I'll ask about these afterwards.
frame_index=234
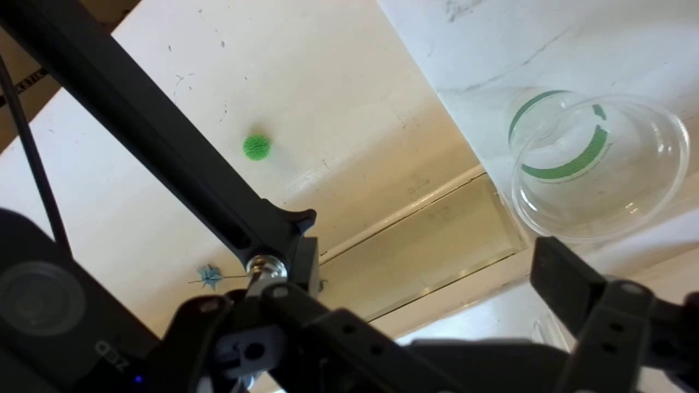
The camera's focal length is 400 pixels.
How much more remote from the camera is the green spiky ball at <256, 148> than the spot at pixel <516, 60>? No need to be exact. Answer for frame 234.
~12 in
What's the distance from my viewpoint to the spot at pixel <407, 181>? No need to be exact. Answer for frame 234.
~24 in
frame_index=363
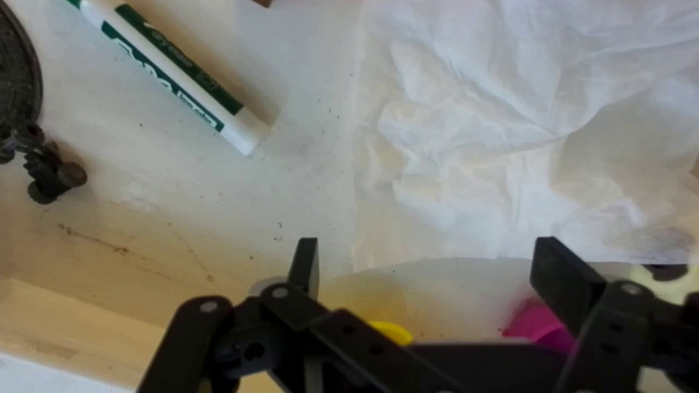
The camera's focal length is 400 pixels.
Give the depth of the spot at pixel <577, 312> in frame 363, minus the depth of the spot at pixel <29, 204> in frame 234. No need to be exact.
-23 in
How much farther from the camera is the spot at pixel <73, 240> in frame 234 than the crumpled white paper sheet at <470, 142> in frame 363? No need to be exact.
21 in
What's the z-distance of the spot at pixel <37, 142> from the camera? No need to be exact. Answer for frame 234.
~25 in
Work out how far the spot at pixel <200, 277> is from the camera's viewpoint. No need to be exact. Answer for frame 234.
~30 in
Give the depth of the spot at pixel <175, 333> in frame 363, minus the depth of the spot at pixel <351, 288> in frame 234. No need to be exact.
-25 in
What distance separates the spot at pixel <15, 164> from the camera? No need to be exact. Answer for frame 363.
~8 in
